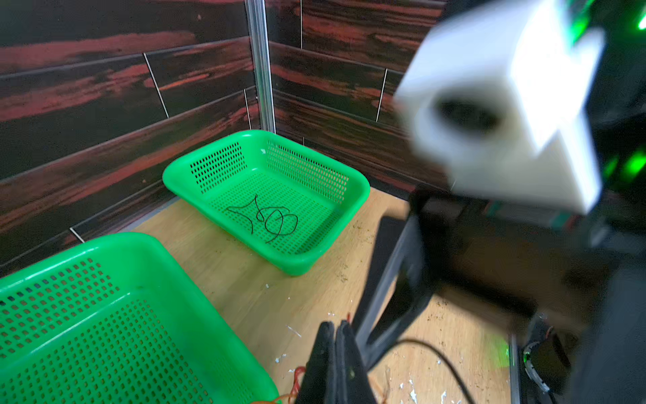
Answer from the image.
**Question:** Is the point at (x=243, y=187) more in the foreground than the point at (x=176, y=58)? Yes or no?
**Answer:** No

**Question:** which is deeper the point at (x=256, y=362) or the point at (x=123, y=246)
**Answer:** The point at (x=123, y=246)

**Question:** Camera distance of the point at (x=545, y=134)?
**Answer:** 5.9 centimeters

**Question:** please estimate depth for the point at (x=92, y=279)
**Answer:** 31.4 centimeters

